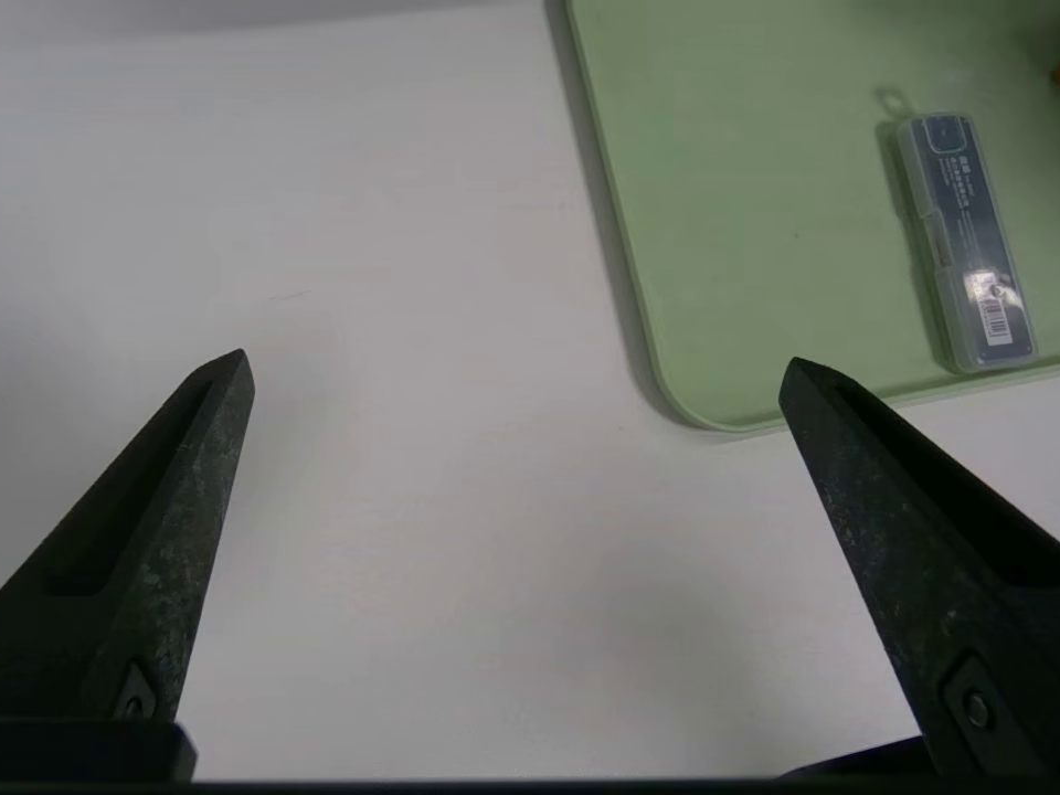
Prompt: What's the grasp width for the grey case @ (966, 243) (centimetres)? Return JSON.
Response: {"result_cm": 3.6}

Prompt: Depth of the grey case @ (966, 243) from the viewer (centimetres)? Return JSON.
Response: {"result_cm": 32.6}

